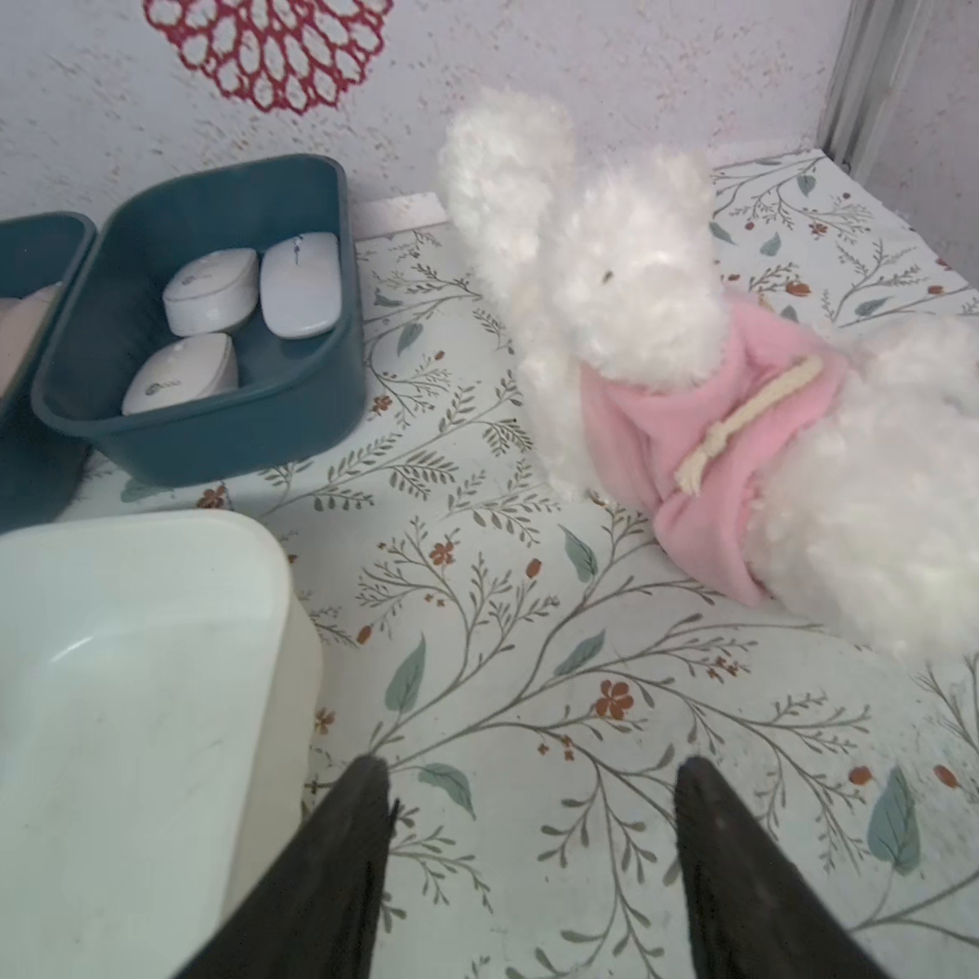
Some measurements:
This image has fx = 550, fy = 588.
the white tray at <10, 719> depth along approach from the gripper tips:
114 mm
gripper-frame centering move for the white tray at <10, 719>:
left by 240 mm, down by 116 mm
